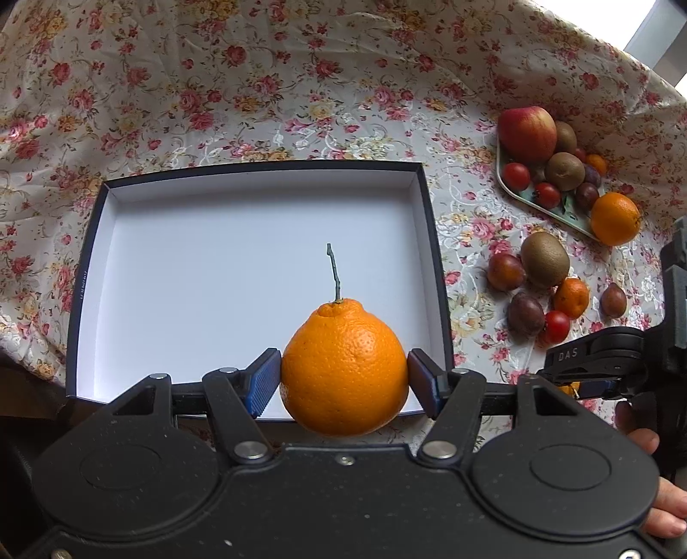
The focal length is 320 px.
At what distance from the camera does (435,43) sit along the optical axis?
30.0cm

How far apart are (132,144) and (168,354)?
252 mm

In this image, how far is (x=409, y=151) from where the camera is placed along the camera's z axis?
326 mm

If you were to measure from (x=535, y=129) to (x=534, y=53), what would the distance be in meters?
0.123

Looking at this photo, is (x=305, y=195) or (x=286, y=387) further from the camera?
(x=305, y=195)

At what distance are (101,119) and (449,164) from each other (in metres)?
0.397

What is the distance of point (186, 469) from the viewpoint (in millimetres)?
49

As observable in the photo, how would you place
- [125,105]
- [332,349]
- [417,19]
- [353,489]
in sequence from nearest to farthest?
[353,489], [332,349], [125,105], [417,19]

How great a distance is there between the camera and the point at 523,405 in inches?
2.85

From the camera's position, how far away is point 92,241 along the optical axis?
23.0 cm

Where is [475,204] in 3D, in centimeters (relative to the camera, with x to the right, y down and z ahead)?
(13.4, -7.9, 30.9)

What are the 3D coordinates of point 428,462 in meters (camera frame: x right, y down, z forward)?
(0.017, 0.037, 0.056)

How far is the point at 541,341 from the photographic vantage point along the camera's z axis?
264 mm

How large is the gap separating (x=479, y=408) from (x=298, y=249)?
21.9 cm

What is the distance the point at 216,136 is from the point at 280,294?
207 mm

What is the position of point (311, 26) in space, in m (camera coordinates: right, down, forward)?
(-0.040, -0.280, 0.272)

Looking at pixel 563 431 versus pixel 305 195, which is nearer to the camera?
pixel 563 431

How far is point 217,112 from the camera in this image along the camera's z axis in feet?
1.020

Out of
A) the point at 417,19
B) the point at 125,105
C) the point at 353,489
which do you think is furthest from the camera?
the point at 417,19

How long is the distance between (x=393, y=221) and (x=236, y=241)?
0.142 metres

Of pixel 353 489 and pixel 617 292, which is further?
pixel 617 292

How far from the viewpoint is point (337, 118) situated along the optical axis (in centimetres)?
33.4

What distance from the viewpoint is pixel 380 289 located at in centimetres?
26.8
